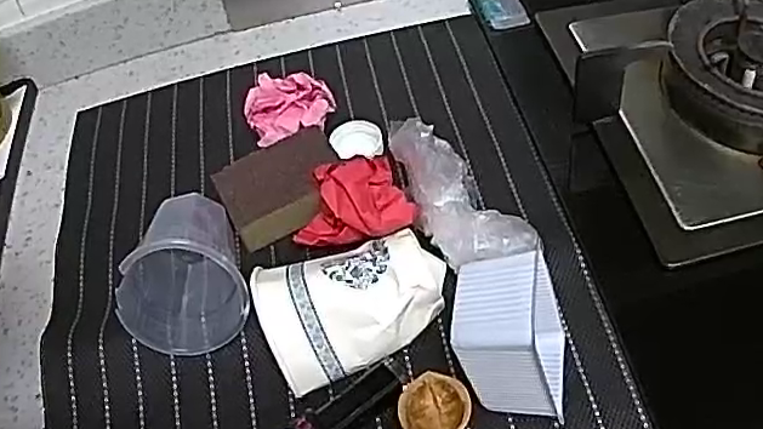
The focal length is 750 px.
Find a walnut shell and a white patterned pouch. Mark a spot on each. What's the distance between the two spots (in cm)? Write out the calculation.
Walnut shell: pixel (434, 410), depth ≈ 33.7 cm
White patterned pouch: pixel (341, 310), depth ≈ 35.3 cm
Difference in the image plane ≈ 6.3 cm
Depth difference = 35.3 - 33.7 = 1.6 cm
Straight-line distance = √(difference in the image plane² + depth difference²) = √(6.3² + 1.6²) = 6.5 cm
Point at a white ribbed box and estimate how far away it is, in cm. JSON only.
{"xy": [507, 341], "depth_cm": 29.1}
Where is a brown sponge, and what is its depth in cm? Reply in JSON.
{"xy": [268, 192], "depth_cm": 40.8}
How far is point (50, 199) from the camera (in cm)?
45.6
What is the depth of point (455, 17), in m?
0.525
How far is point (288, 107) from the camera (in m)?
0.449
